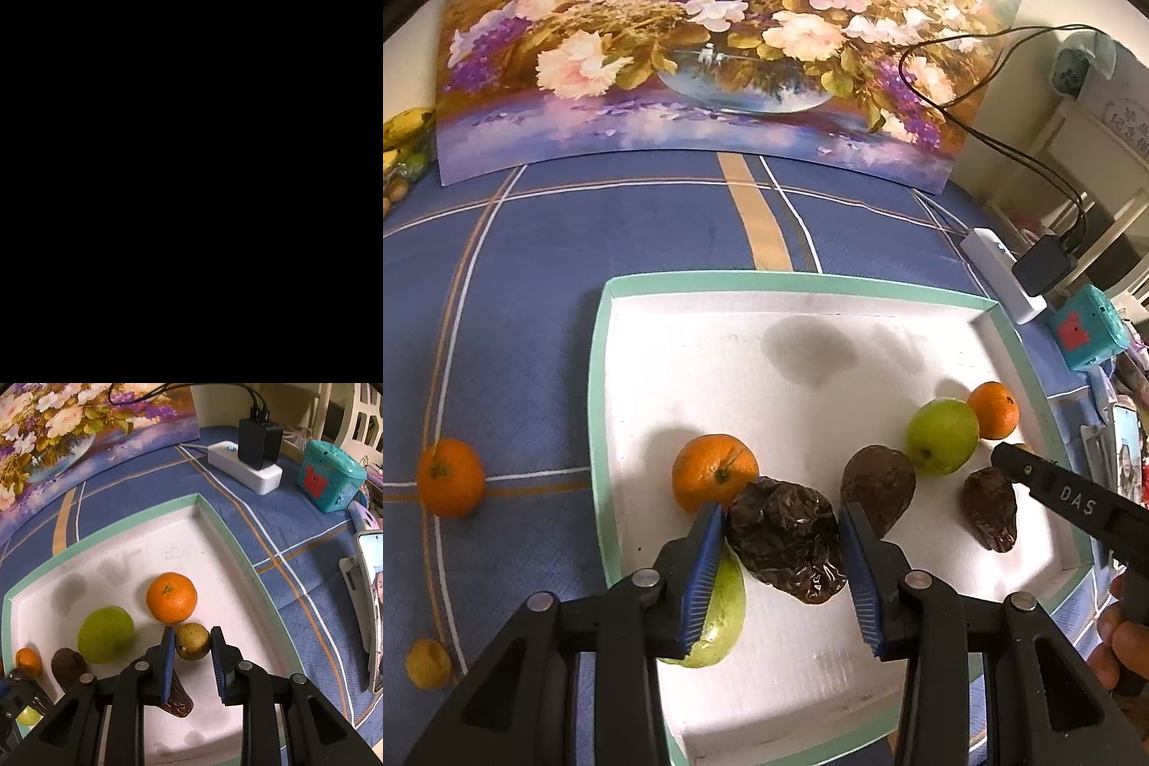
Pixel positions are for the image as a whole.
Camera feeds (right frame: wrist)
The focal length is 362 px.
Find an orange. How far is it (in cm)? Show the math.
Pixel: (715, 471)
Opposite edges: (678, 504), (740, 441)
Apparent size = sqrt((740 - 678)^2 + (504 - 441)^2) = 88 px
Physical size ≈ 3.5 cm
Distance = focal length * physical size / apparent size = 362 * 3.5 / 88 = 14.4 cm
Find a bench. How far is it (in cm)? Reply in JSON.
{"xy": [476, 353], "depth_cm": 14.5}
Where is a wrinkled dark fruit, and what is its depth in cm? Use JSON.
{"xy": [783, 539], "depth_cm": 10.3}
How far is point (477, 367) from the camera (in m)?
0.143
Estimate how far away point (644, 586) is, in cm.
7.3
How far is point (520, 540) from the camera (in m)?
0.122
